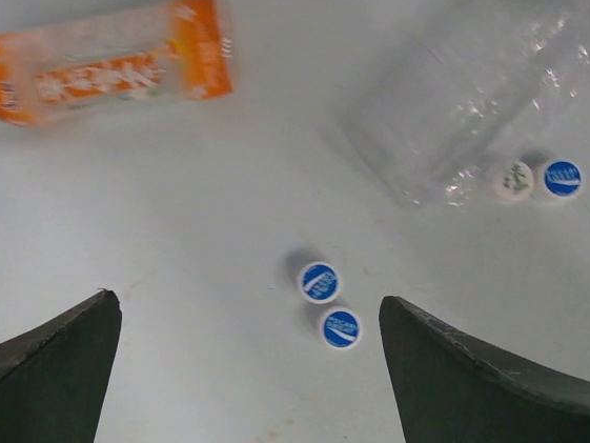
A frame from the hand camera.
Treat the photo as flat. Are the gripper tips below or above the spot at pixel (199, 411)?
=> above
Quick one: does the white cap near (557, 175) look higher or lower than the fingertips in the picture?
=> higher
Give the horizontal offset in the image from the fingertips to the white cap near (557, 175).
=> right: 8.3 inches
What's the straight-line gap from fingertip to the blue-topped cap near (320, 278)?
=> ~6.6 inches
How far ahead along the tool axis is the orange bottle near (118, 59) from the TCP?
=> ~7.9 inches
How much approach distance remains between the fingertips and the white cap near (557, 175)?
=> ~6.0 inches
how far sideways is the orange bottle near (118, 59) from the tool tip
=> left: 3.3 inches
